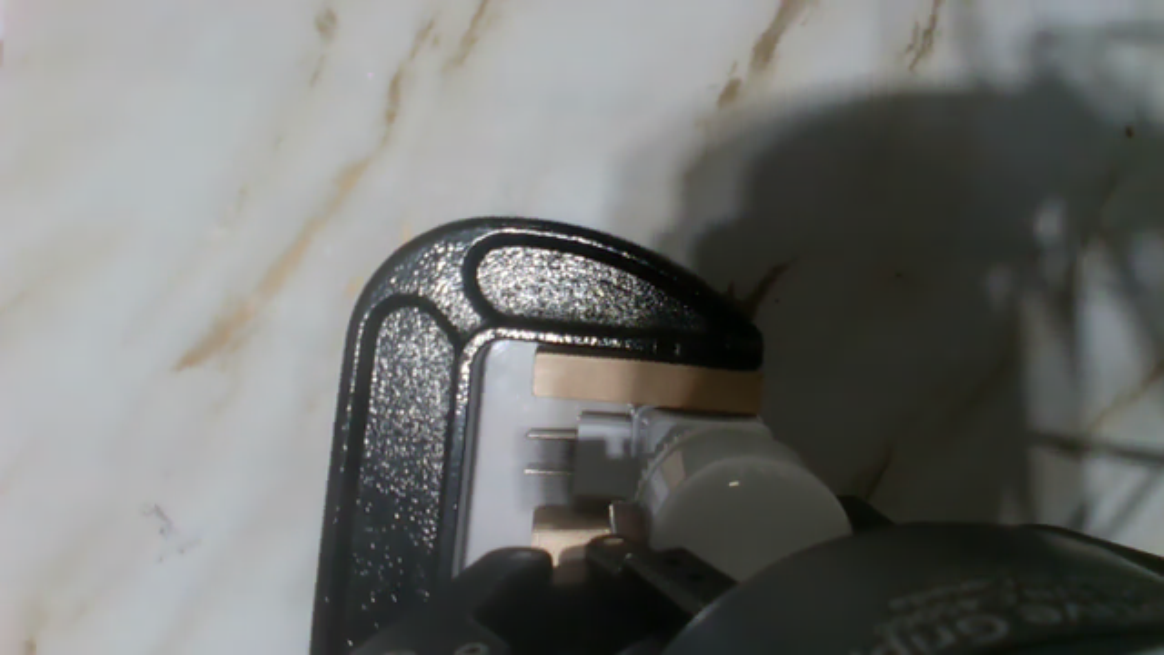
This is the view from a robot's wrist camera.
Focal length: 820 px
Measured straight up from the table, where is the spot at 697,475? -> It's 10.4 cm up.
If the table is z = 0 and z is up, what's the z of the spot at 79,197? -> Its height is 0.0 cm.
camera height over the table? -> The camera is at 29.2 cm.
